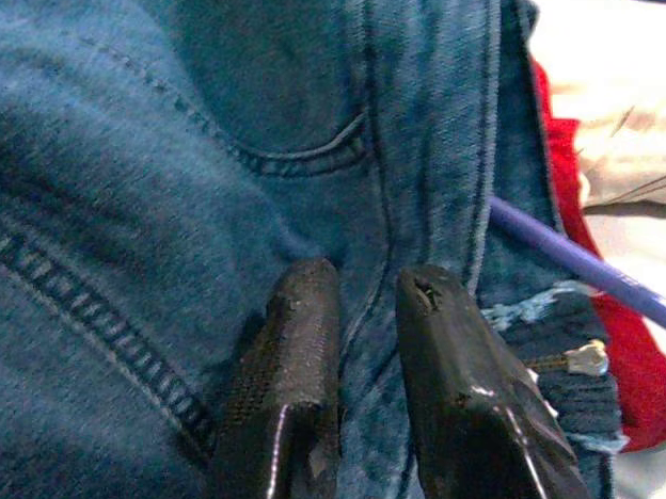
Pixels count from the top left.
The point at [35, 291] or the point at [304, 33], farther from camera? I'd go with the point at [304, 33].
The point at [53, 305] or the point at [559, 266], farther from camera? I'd go with the point at [559, 266].
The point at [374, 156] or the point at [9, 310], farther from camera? I'd go with the point at [374, 156].
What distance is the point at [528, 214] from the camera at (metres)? 0.142 m or so.
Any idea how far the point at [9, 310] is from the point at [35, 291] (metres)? Close to 0.005 m.
